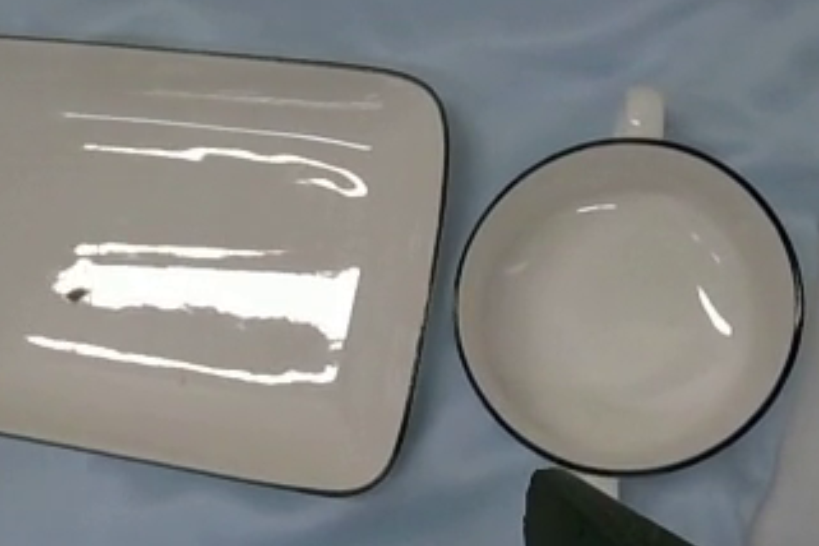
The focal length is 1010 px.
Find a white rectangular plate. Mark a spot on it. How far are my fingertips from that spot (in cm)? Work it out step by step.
Where the fingertips would meet: pixel (233, 489), depth ≈ 14.9 cm
White rectangular plate: pixel (126, 139), depth ≈ 38.9 cm
Forward = object depth − fingertip depth = 38.9 − 14.9 = 24.0 cm
Right of the fingertips ≈ -5.1 cm
Down from the fingertips ≈ -10.5 cm
Total distance = √(forward² + right² + down²) = √(24.0² + (-5.1)² + (-10.5)²) = 26.7 cm
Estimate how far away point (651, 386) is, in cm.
34.2
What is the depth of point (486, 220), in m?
0.33
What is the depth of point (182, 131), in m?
0.38
